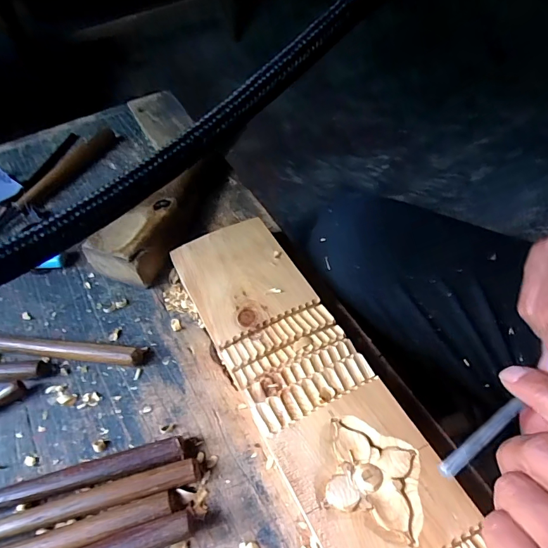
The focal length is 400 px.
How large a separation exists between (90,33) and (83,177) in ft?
5.041

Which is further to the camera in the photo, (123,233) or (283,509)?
(123,233)

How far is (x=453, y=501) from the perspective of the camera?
24.9cm

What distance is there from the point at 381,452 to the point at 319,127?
1.449 meters

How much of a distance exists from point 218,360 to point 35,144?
0.452 meters

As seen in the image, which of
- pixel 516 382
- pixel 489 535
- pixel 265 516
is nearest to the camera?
pixel 489 535

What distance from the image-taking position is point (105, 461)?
0.285 metres

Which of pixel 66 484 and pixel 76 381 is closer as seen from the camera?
pixel 66 484

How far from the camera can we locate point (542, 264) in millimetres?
270

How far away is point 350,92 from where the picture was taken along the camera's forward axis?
1587 millimetres

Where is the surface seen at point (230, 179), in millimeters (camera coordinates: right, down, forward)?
(-54, -111, 509)

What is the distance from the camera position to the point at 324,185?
1.247 meters

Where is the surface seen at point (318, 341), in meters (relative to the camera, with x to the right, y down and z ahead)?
(0.037, 0.057, 0.329)

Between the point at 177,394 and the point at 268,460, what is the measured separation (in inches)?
3.80

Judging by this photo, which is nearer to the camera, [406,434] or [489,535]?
[489,535]

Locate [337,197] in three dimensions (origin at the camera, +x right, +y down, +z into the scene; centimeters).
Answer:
(18.2, -21.2, 120.9)

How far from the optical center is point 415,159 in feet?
4.388

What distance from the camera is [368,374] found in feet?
1.028

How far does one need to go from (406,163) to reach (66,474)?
1.289m

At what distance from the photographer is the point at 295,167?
130.5 cm

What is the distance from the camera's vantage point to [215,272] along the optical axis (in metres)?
0.375

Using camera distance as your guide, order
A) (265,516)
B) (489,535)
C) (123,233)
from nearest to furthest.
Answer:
(489,535) < (265,516) < (123,233)

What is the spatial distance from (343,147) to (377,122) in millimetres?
310
